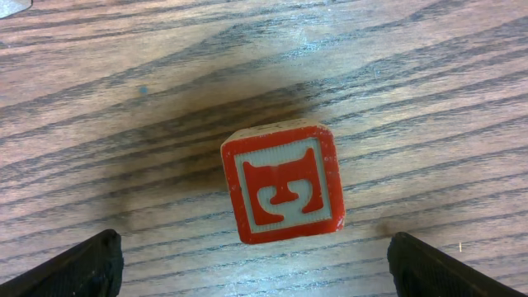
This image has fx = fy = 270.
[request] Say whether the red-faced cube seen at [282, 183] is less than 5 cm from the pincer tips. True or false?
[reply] true
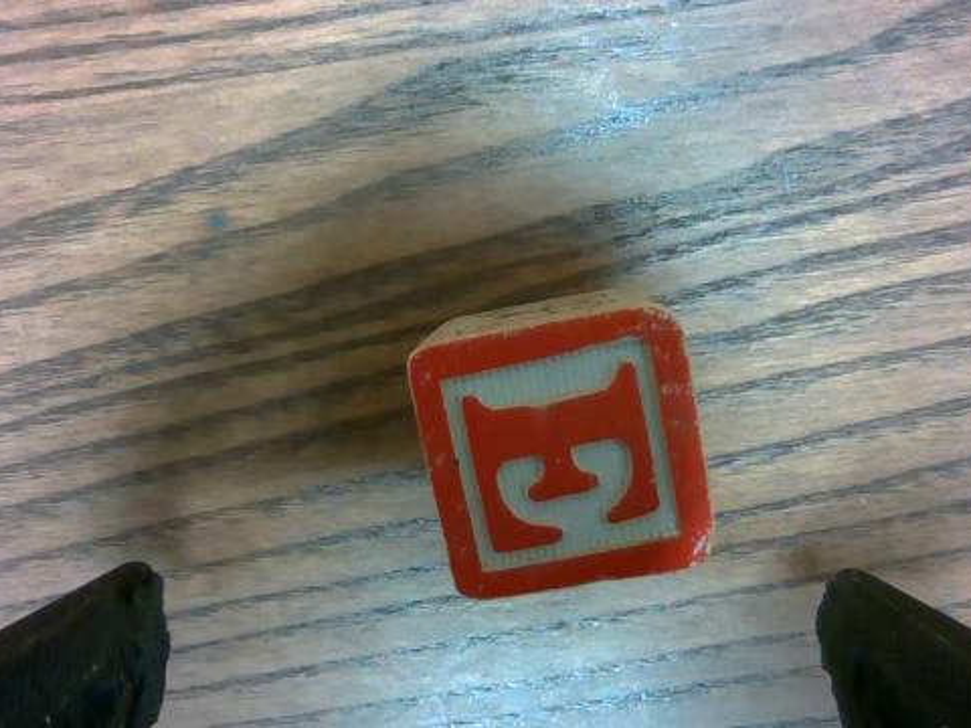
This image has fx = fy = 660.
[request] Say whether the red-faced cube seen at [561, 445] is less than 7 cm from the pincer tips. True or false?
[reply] true
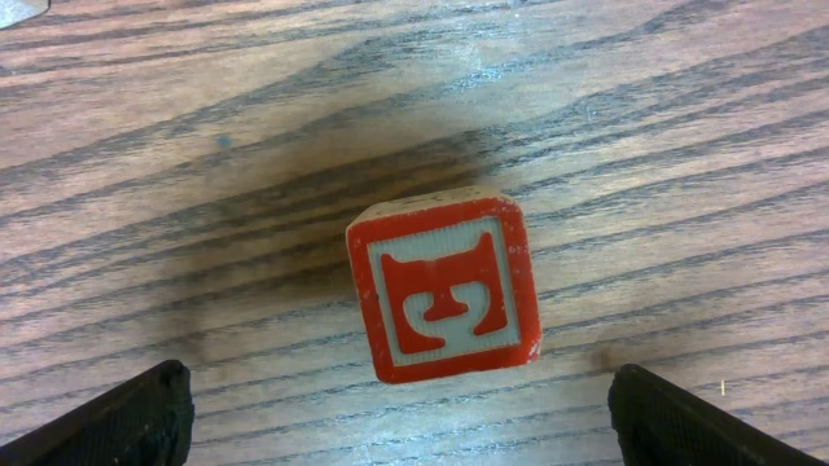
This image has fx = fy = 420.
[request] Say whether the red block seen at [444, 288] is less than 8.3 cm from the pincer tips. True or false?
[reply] true
